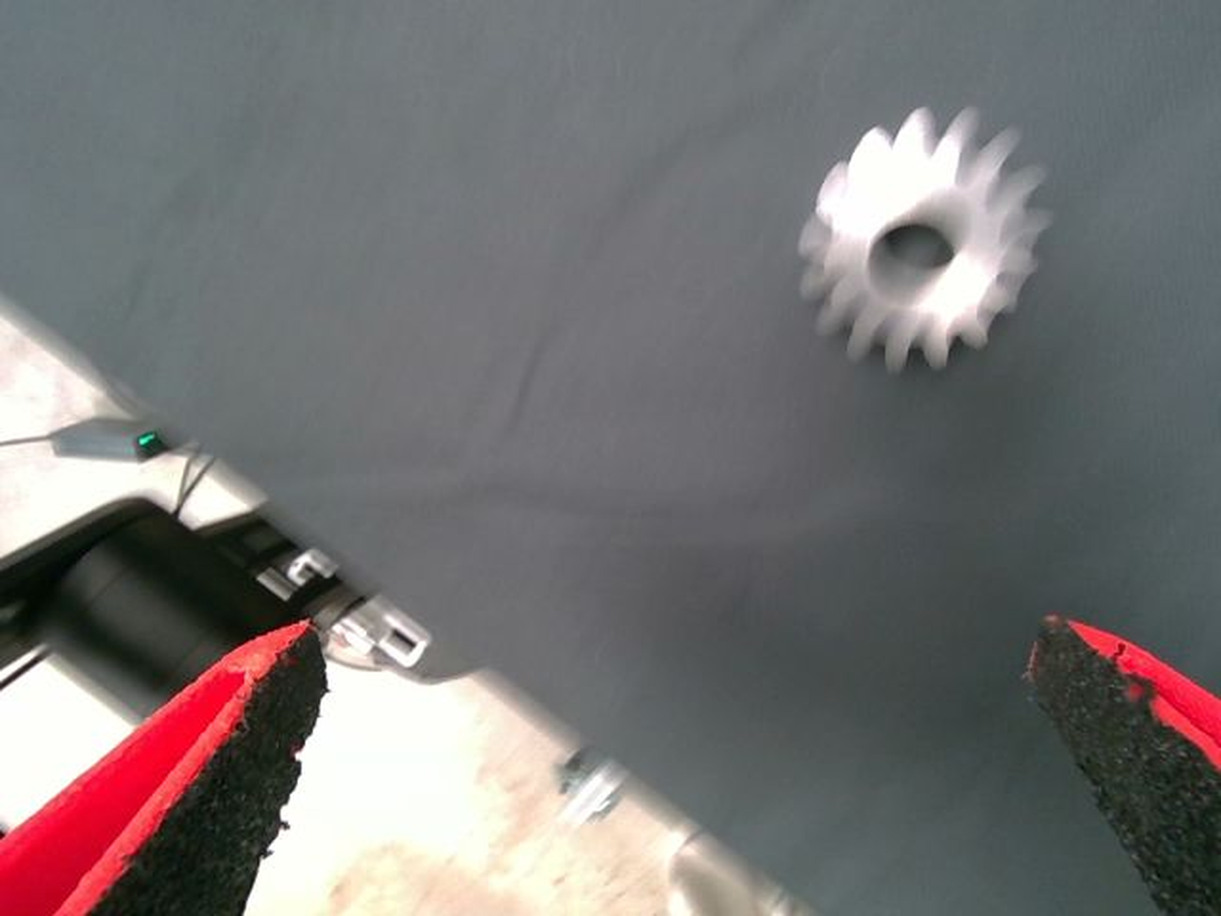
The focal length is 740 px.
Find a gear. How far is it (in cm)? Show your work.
Pixel: (922, 229)
Endpoints: (822, 189), (1018, 287)
Apparent size = sqrt((1018 - 822)^2 + (287 - 189)^2) = 219 px
True size: about 4.6 cm
Depth = focal length * true size / apparent size = 740 * 4.6 / 219 = 15.5 cm
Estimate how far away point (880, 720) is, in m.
0.199
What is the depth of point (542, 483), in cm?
20.4
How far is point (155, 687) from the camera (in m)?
0.474
